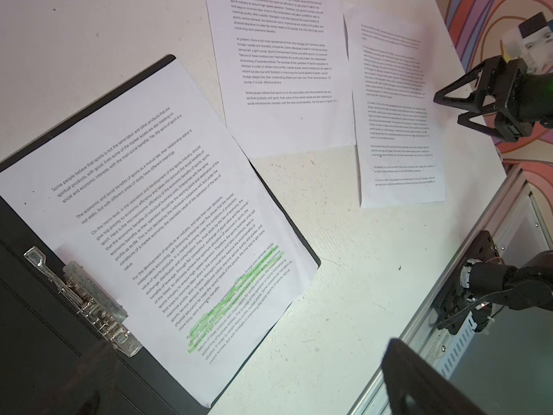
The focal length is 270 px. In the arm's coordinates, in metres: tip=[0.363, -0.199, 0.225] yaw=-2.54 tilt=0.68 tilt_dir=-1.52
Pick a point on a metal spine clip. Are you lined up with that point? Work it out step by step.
Metal spine clip: at (89, 302)
Spot straight below the gripper: (163, 277)
Gap right in the image ≈ -0.067 m
Gap up in the image ≈ -0.017 m
Image right, in the arm's axes = (cos(yaw), sin(yaw)) = (cos(-2.54), sin(-2.54)) = (-0.824, -0.566)
Image up, in the arm's axes = (-sin(yaw), cos(yaw)) = (0.566, -0.824)
Move = gap right * image right + gap up * image up = -0.067 * (-0.824, -0.566) + (-0.017) * (0.566, -0.824) = (0.046, 0.052) m
New position = tip + move = (0.363, -0.199) + (0.046, 0.052) = (0.409, -0.147) m
Distance to move = sqrt(0.046^2 + 0.052^2) = 0.069 m
Lined up (within 0.02 m)? 0.069 >= 0.02, so no
